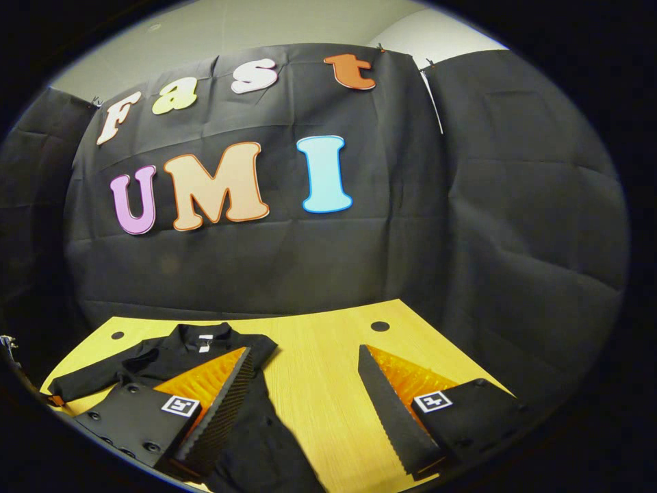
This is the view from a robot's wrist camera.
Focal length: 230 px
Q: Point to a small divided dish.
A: Small divided dish not found
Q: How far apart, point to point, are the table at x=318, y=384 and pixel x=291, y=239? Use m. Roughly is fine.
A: 0.50 meters
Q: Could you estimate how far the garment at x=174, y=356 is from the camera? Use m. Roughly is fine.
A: 0.36 meters
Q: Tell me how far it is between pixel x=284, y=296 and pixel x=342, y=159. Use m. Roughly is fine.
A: 0.57 meters
